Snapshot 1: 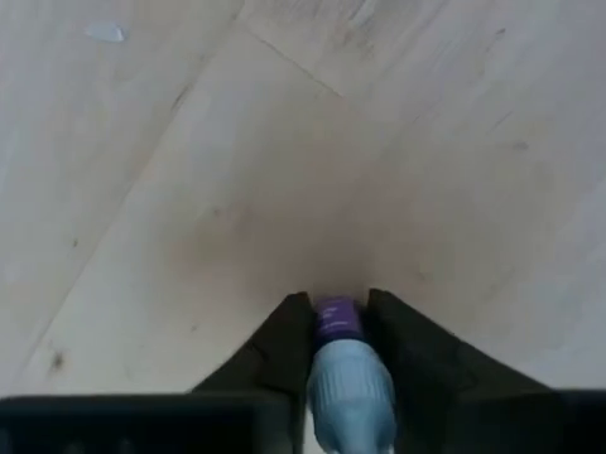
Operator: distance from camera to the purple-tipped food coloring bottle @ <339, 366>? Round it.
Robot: Depth: 0.07 metres.
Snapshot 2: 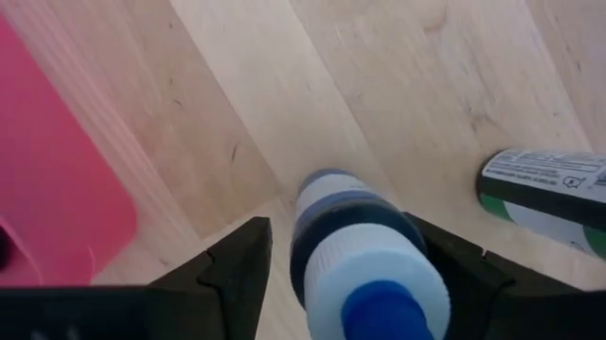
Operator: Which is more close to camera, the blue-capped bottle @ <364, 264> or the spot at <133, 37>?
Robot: The blue-capped bottle @ <364, 264>.
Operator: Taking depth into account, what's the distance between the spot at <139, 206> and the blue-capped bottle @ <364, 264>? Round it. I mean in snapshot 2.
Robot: I get 0.13 metres.
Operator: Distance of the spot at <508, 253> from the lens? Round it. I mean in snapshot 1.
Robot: Estimated at 0.11 metres.
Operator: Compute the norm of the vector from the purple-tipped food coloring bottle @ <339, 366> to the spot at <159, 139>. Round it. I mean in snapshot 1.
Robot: It comes to 0.07 metres.
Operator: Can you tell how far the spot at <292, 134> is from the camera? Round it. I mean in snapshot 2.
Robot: 0.14 metres from the camera.
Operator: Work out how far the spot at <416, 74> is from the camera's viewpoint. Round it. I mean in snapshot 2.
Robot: Close to 0.14 metres.
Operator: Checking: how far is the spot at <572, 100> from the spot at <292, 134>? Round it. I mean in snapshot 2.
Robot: approx 0.13 metres
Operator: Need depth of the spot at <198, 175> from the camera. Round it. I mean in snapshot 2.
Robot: Approximately 0.14 metres.
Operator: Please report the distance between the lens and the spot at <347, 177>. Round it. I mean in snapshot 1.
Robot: I'd say 0.10 metres.
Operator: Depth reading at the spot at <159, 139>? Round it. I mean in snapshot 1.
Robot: I'd say 0.10 metres.
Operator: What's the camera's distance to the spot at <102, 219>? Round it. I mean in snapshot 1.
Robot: I'd estimate 0.11 metres.
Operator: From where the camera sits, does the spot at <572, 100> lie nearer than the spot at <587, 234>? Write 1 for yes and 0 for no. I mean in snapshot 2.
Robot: 0
